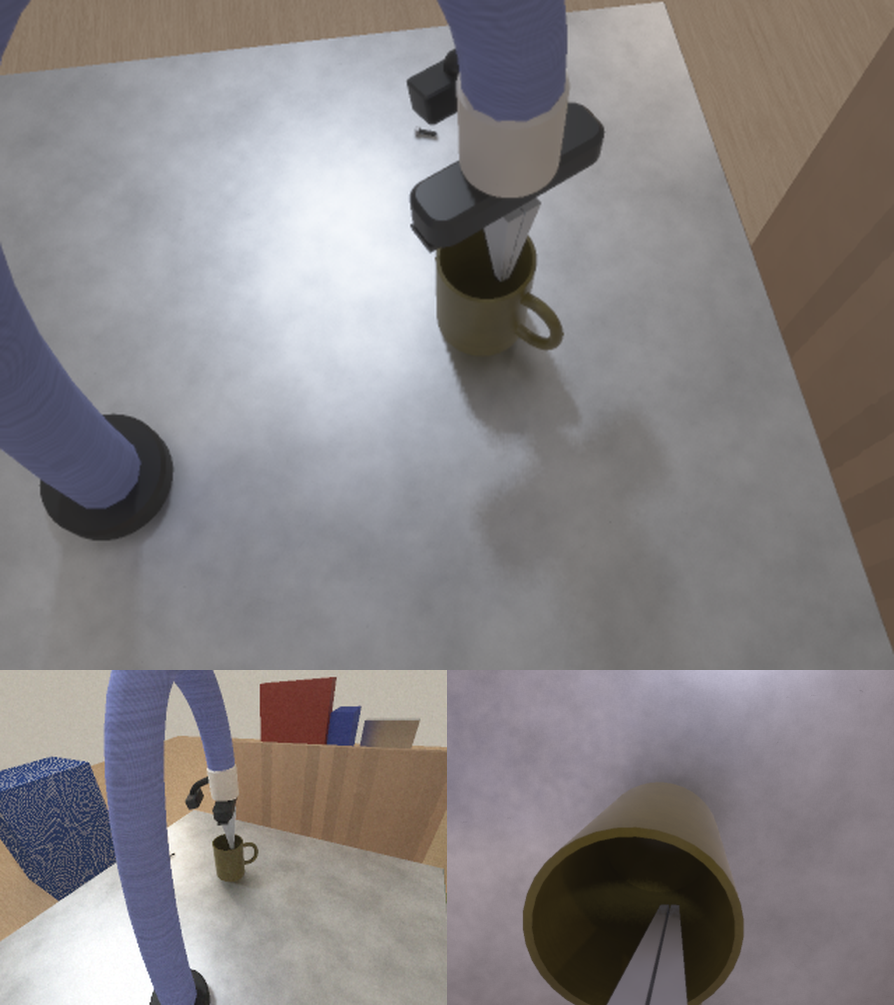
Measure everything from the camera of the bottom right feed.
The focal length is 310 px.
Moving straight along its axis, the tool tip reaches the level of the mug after 51 mm.
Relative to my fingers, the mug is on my left.
